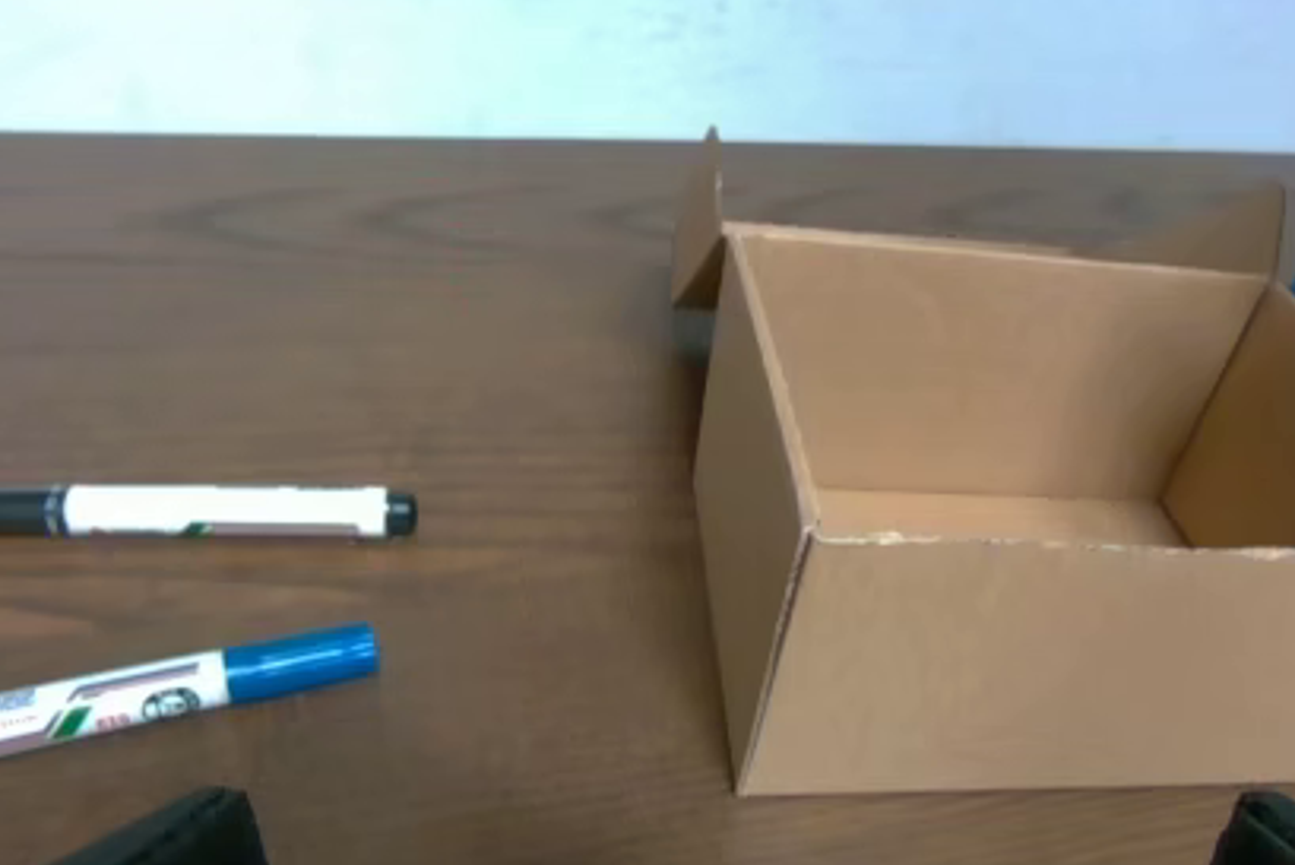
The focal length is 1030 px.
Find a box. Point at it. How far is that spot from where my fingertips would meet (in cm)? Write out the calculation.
Where the fingertips would meet: pixel (719, 847), depth ≈ 9.5 cm
Box: pixel (1100, 657), depth ≈ 25.3 cm
Ahead = object depth − fingertip depth = 25.3 − 9.5 = 15.8 cm
Right of the fingertips ≈ 9.2 cm
Down from the fingertips ≈ 0.9 cm
Distance = √(ahead² + right² + down²) = √(15.8² + 9.2² + 0.9²) = 18.3 cm
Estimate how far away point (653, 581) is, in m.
0.34
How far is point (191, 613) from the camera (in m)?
0.30
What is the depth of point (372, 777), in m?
0.27
